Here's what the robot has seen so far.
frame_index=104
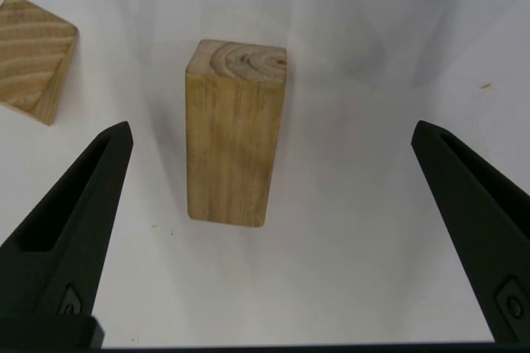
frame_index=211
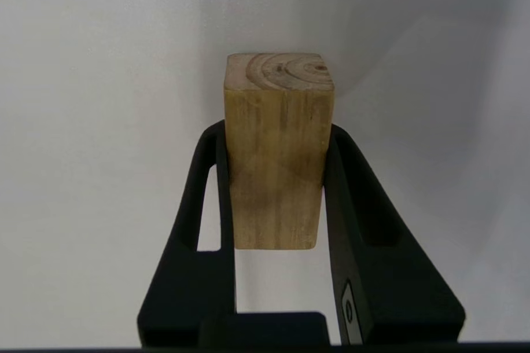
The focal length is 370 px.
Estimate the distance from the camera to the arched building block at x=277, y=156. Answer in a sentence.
From where the picture was taken, the arched building block at x=277, y=156 is about 10.2cm away.

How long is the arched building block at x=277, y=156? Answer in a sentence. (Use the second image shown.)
Lengthwise, the arched building block at x=277, y=156 comes in at around 6.3cm.

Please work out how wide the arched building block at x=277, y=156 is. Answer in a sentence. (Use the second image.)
For the arched building block at x=277, y=156, the width is 2.7cm.

